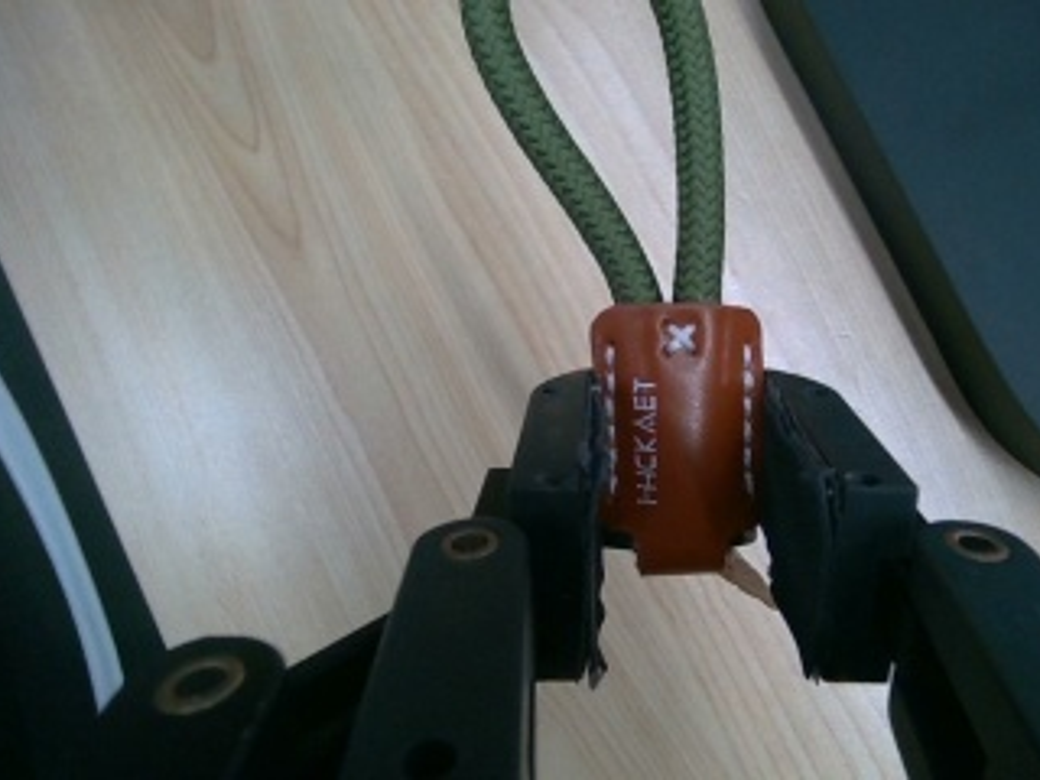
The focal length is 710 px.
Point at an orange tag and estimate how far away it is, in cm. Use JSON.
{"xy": [674, 349], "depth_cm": 8.3}
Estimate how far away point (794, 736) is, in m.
0.227
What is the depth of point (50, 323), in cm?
24.8
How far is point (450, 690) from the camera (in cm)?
5.0
